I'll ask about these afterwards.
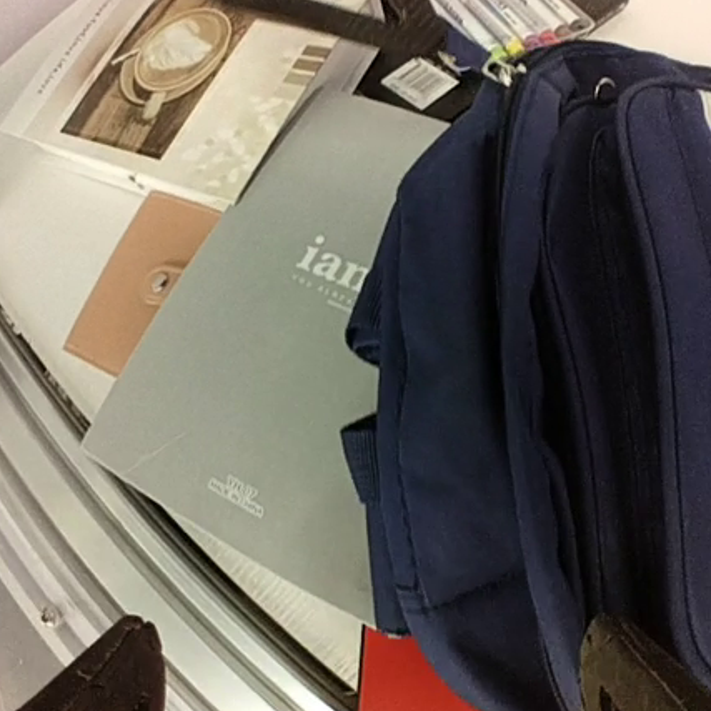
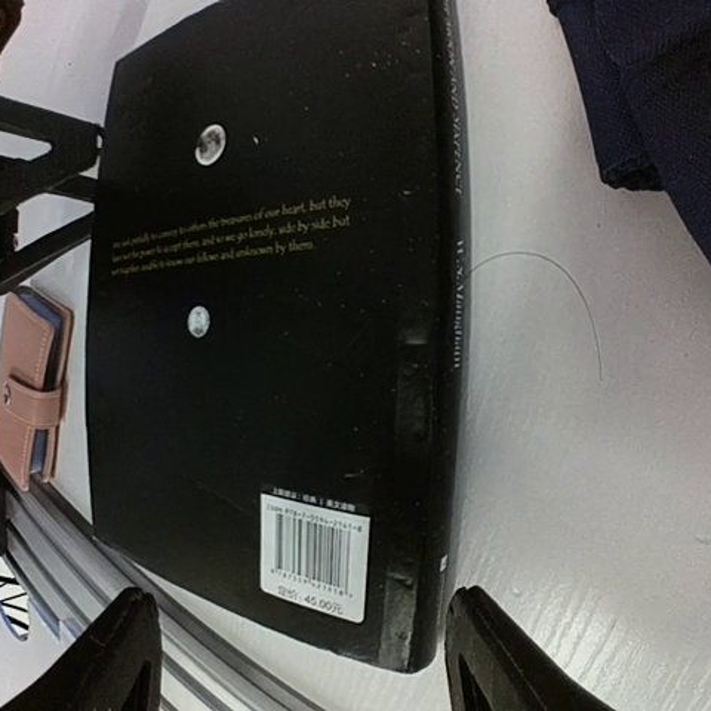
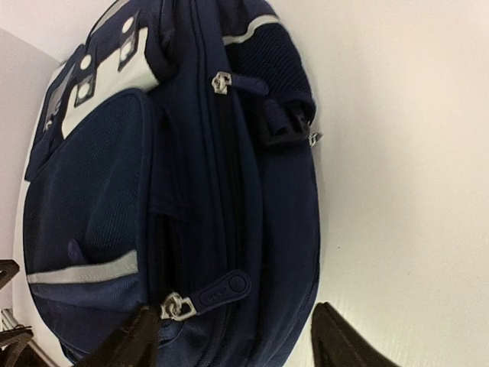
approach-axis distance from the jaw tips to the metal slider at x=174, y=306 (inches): 0.3
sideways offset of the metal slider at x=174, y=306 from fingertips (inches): left 1.2
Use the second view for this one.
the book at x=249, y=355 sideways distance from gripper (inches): left 0.8
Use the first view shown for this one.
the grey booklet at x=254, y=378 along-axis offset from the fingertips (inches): 5.7
